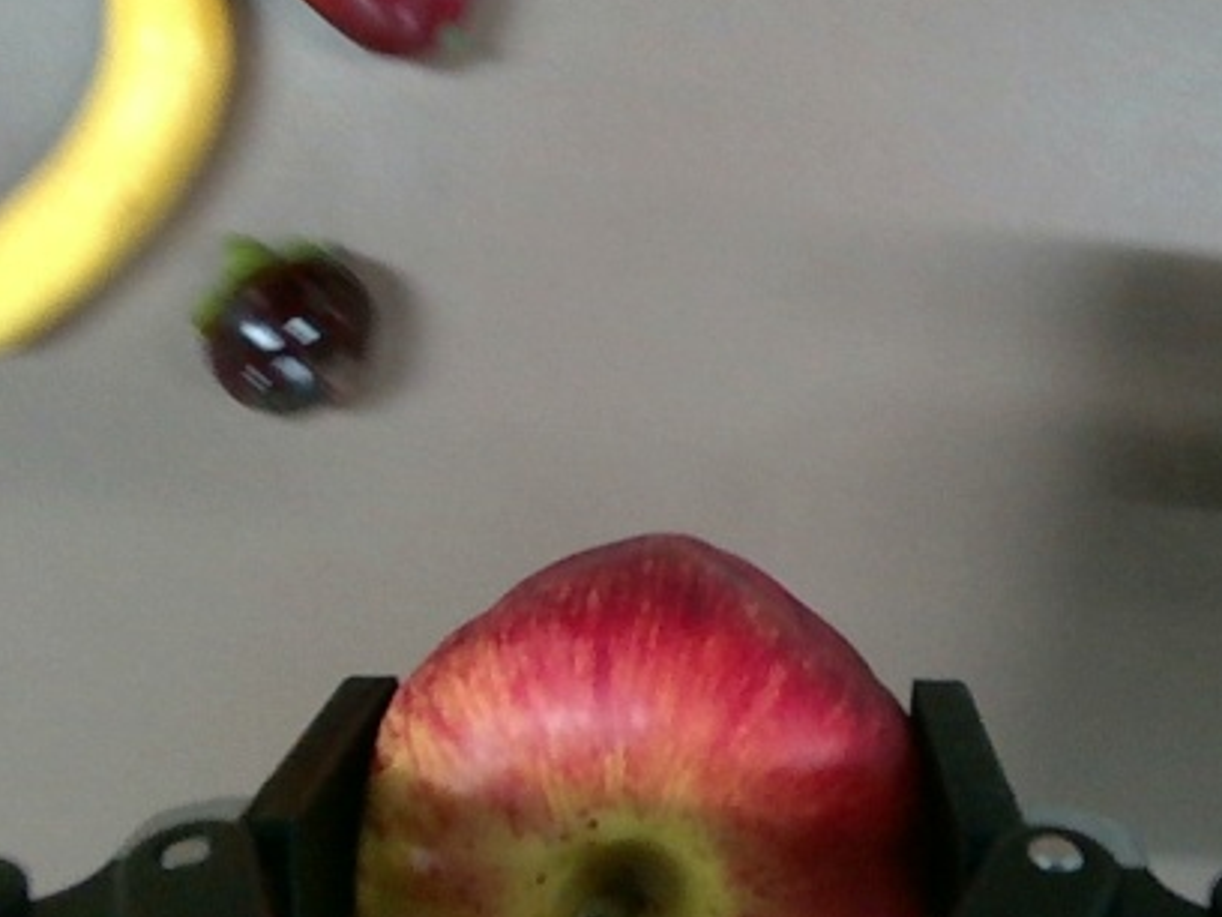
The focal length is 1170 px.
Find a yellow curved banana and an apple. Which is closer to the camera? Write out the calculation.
Yellow curved banana: at (133, 148), depth ≈ 40.6 cm
Apple: at (645, 807), depth ≈ 12.5 cm
Comparison: 12.5 < 40.6
Closer: apple
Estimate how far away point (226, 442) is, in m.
0.459
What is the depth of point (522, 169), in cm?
44.8
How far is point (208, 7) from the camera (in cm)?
41.0
